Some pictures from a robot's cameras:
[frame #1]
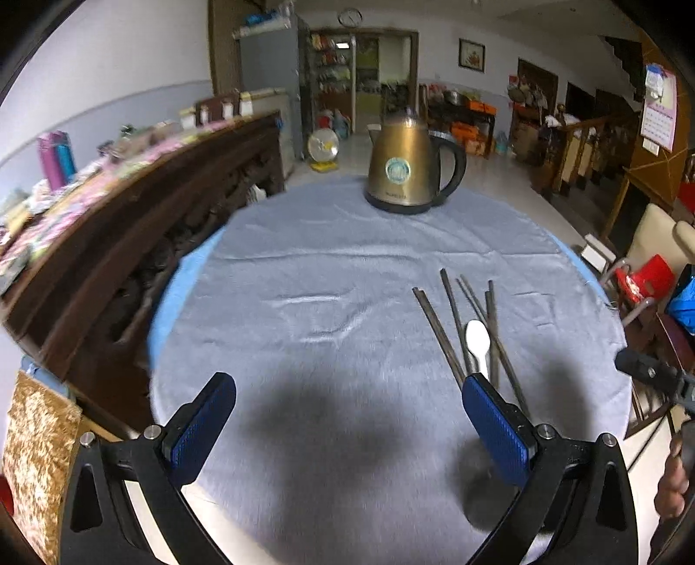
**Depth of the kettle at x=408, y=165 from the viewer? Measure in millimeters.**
approximately 490 millimeters

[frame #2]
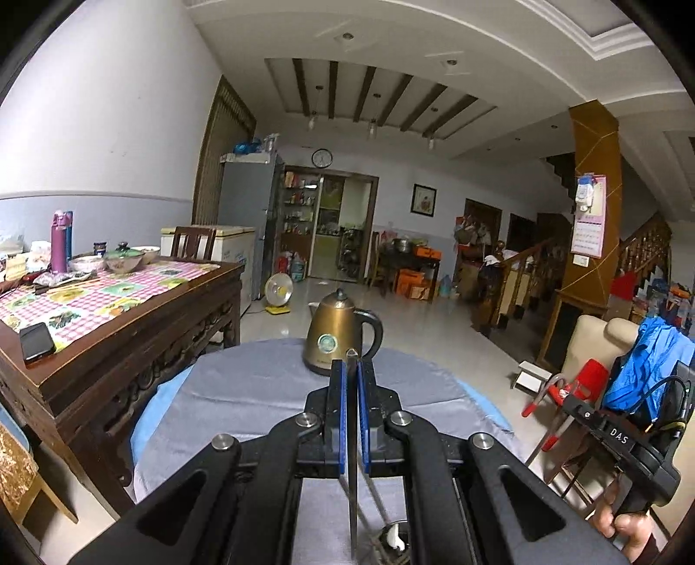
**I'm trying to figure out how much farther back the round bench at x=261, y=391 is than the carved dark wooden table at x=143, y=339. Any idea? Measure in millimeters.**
approximately 167 millimeters

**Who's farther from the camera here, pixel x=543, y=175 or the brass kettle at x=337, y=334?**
pixel x=543, y=175

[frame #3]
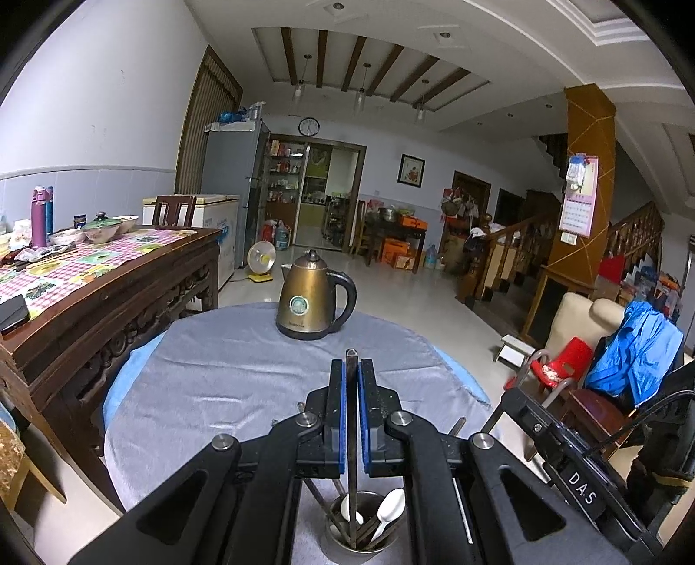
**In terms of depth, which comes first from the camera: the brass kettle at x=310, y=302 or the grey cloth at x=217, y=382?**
the grey cloth

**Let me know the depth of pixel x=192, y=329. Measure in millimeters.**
approximately 650 millimeters

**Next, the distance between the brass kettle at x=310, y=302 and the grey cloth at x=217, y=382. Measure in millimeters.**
approximately 321 millimeters

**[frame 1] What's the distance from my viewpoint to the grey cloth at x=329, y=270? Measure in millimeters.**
approximately 425 millimeters

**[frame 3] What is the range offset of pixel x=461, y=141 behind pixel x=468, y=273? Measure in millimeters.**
approximately 992 millimeters

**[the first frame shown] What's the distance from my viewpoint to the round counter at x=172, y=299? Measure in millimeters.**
approximately 373 millimeters

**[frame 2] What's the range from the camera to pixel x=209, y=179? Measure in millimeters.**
approximately 2467 millimeters

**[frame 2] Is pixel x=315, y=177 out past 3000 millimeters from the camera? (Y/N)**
Y

